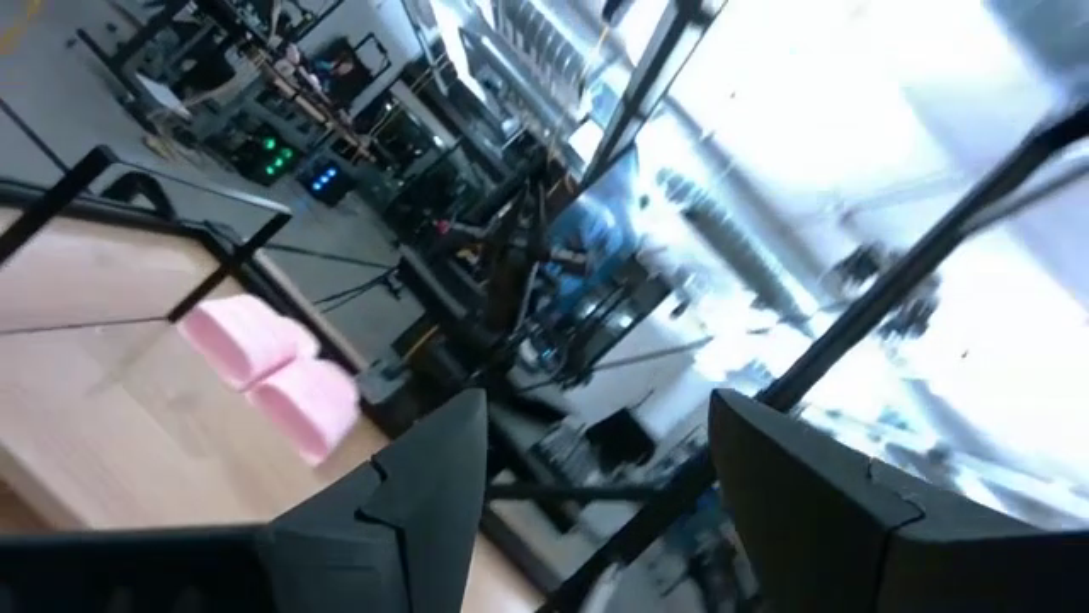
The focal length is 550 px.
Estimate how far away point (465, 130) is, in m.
4.61
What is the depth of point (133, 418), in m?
0.35
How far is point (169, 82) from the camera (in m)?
3.73
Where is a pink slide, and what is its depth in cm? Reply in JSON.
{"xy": [308, 394], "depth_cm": 56.0}
